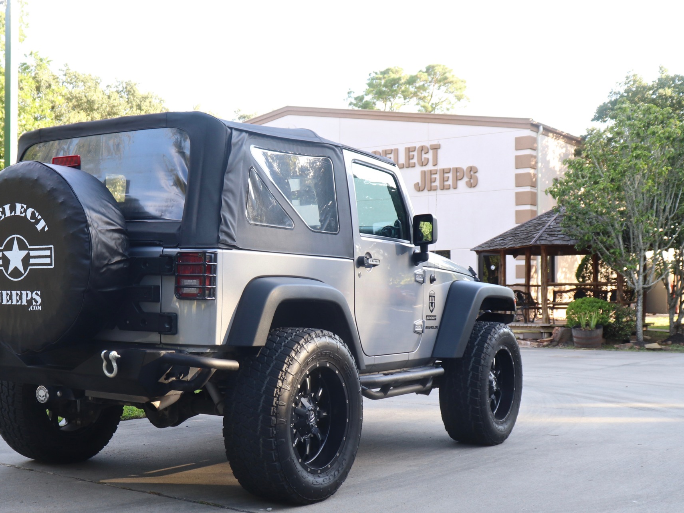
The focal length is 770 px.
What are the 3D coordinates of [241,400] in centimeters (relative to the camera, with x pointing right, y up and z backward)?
(-55, -79, -420)

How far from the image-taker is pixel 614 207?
17.8 meters

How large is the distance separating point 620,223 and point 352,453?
14.6 m

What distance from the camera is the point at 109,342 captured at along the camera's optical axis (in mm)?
4280

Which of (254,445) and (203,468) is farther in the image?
(203,468)

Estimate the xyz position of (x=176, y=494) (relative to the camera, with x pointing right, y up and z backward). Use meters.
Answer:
(-1.01, -1.45, -4.66)

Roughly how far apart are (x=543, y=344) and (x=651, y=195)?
448cm

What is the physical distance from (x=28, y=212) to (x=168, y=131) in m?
0.91

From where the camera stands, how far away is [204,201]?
4.24 m

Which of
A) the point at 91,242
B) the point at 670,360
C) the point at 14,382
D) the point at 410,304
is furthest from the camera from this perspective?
the point at 670,360

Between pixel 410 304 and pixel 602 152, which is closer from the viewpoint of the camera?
pixel 410 304

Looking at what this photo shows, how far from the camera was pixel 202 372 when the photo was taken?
4075 mm

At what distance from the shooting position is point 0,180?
4.25 m

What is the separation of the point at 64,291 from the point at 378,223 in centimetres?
240

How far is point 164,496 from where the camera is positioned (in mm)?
4613

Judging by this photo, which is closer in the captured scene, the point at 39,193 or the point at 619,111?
the point at 39,193

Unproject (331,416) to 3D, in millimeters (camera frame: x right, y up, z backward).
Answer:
(-62, -987, -4750)

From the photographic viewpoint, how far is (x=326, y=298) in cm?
462

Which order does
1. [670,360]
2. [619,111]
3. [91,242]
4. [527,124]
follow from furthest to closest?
[527,124], [619,111], [670,360], [91,242]

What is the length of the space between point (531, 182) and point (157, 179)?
22019 mm

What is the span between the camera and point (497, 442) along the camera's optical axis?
626cm

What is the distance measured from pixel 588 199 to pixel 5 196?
52.0 ft

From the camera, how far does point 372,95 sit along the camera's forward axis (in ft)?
165
